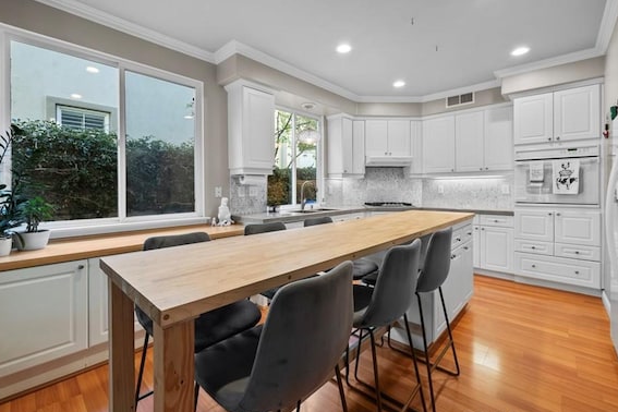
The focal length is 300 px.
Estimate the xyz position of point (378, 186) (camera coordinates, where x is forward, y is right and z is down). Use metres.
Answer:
(5.37, 1.27, -0.35)

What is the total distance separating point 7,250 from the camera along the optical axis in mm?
1923

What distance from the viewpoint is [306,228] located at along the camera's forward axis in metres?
2.12

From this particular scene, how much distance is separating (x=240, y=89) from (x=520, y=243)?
3.92 meters

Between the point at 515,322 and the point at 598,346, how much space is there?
56 cm

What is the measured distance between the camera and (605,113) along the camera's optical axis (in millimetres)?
3145

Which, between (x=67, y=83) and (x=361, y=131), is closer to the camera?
(x=67, y=83)

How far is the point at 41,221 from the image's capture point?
2272 mm

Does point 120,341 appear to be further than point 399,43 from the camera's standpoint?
No

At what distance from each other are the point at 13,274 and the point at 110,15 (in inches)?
85.2

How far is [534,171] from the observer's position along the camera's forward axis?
3643mm

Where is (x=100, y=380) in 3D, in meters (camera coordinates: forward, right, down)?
(2.01, -1.36, 1.14)

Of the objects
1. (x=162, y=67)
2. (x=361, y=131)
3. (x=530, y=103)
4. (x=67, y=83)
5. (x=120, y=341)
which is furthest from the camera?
(x=361, y=131)

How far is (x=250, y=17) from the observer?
8.51ft

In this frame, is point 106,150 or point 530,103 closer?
point 106,150

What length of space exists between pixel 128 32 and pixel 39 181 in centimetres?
151

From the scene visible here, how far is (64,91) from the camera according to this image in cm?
247

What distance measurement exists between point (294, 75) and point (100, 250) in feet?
9.37

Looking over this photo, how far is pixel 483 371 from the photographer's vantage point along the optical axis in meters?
2.02

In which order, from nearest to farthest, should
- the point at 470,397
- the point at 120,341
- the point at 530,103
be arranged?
the point at 120,341 → the point at 470,397 → the point at 530,103

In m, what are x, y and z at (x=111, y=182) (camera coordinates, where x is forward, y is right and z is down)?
(2.75, -1.81, -0.22)

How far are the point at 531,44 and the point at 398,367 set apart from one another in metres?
3.44

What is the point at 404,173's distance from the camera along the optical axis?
5.33m
